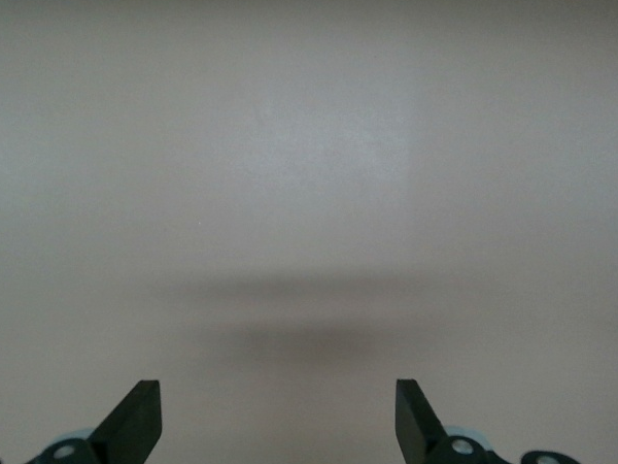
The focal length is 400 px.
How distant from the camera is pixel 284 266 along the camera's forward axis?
52.2cm

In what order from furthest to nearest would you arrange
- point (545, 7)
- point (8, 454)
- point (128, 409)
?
point (8, 454)
point (545, 7)
point (128, 409)

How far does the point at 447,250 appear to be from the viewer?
0.52 metres

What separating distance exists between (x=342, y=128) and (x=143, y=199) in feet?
0.90

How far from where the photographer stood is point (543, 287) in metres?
0.52

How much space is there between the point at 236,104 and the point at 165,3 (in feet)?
0.51

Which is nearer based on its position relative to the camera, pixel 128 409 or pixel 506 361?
pixel 128 409

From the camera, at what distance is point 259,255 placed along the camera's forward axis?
52.1 centimetres

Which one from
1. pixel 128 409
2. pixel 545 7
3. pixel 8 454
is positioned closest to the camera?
pixel 128 409

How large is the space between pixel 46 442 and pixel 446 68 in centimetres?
73.2

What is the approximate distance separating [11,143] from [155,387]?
52.7 cm

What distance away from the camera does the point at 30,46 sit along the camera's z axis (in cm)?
50.5

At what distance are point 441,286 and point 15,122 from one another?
23.40 inches

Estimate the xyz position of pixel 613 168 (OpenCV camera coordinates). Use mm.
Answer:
(386, -80, 508)

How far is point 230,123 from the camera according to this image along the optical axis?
509 mm

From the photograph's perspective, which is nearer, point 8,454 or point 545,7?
point 545,7

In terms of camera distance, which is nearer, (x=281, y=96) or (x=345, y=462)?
(x=281, y=96)

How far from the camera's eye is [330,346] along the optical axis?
0.53 m

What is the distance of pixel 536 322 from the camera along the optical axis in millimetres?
524

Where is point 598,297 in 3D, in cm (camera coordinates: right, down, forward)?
(37.8, 8.5, 52.0)

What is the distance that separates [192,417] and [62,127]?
0.42 metres

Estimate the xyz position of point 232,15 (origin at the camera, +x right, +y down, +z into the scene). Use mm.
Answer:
(-96, -271, 500)

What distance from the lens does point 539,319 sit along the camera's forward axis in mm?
523
